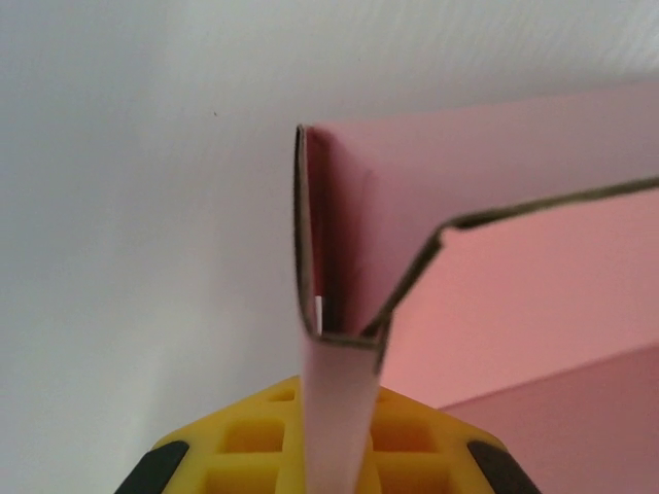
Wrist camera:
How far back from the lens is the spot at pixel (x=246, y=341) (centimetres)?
17.8cm.

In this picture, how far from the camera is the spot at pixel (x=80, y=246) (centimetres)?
17.0cm.

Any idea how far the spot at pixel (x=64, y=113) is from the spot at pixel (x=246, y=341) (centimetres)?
11.5cm.

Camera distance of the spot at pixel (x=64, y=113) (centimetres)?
15.2cm.

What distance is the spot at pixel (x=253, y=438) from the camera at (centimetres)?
7.2cm.

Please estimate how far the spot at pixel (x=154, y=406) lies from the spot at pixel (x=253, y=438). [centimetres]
14.7cm.

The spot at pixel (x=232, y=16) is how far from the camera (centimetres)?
13.6cm.

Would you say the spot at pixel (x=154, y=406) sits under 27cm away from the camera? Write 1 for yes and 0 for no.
1

